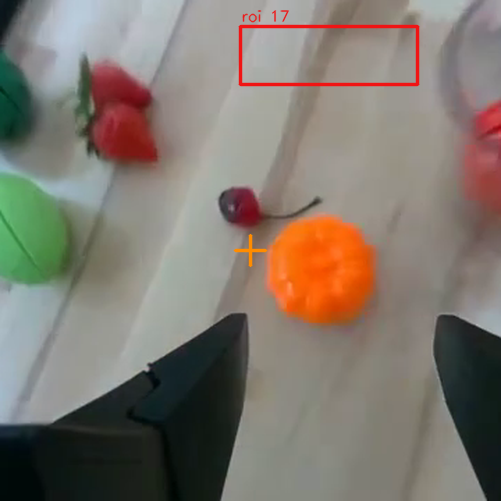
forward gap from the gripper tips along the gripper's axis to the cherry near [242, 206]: 134 millimetres.
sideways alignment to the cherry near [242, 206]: 41 millimetres to the left.
